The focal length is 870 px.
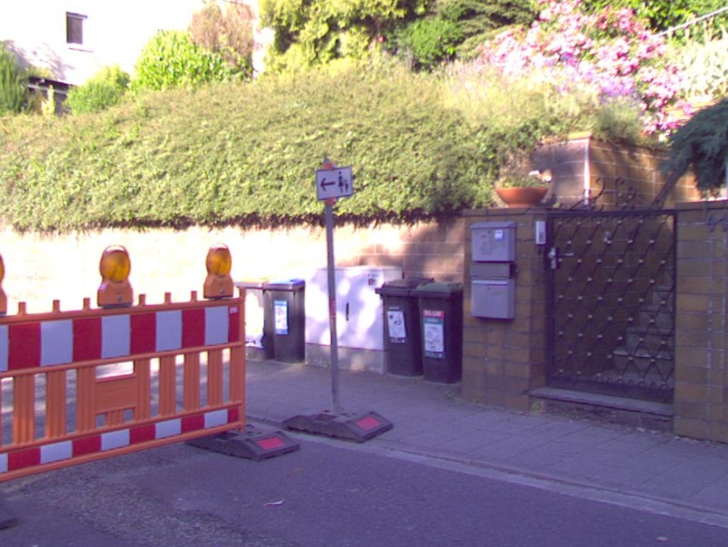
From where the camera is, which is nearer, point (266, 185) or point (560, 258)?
point (560, 258)

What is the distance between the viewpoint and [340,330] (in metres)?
9.25

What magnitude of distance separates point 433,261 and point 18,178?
8.29 metres

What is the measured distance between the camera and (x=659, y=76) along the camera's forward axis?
9487mm

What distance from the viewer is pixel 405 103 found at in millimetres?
8807

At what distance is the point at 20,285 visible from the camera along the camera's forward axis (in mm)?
14173

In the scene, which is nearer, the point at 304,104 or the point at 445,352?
the point at 445,352

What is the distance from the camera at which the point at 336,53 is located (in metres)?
16.6

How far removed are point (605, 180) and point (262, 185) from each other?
12.9 feet

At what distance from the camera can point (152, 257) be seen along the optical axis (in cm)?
1196

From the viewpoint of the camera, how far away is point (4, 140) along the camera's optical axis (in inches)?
593

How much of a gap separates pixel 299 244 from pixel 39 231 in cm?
570

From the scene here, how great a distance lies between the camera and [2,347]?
1139 cm

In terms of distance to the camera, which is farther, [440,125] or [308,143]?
[308,143]

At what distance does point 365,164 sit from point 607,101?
95.7 inches

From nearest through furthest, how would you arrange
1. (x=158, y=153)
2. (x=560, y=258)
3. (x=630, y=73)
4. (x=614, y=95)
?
(x=560, y=258) < (x=614, y=95) < (x=630, y=73) < (x=158, y=153)

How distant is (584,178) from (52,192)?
8.51 meters

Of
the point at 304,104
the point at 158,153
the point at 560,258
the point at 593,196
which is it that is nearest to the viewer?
the point at 560,258

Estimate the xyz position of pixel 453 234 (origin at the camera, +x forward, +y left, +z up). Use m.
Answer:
(8.77, -0.89, 0.38)

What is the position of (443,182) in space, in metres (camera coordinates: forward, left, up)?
(8.48, -0.77, 0.87)

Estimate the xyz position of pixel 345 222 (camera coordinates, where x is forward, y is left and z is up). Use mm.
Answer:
(9699, 209, 552)

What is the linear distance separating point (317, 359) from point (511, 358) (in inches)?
112

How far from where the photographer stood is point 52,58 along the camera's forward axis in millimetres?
29650
